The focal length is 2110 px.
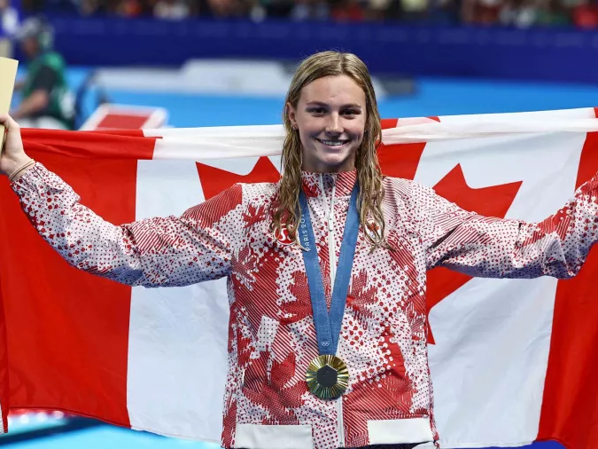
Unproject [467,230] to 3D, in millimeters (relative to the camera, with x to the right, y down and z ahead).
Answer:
(434, 15, 5439)

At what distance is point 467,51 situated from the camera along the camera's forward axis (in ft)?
129

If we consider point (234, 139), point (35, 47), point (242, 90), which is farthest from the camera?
point (242, 90)

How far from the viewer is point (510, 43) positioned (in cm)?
3869

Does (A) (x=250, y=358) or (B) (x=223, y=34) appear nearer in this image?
(A) (x=250, y=358)

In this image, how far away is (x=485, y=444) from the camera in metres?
7.02

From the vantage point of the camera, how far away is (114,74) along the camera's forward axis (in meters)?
37.0

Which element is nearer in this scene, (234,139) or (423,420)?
(423,420)

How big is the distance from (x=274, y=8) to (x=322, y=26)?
202 cm

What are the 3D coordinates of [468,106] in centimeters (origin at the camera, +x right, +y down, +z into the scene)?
(254, -177, 3162)

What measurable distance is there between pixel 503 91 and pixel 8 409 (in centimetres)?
2936

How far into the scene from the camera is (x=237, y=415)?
5181 mm

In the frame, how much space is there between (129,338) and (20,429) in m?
3.42

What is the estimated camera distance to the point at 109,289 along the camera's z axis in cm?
689

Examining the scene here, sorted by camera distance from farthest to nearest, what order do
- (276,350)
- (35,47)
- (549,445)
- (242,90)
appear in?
(242,90) → (35,47) → (549,445) → (276,350)

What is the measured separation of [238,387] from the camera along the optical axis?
5212mm

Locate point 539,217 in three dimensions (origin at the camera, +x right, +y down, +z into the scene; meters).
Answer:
(0.81, -0.02, 7.07)

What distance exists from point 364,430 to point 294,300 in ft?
1.21

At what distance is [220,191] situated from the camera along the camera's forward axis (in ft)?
22.9

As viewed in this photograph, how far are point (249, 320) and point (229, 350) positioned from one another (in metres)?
0.21

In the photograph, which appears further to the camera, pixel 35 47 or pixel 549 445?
pixel 35 47

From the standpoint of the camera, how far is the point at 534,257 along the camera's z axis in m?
5.46

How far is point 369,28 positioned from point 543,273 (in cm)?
3403
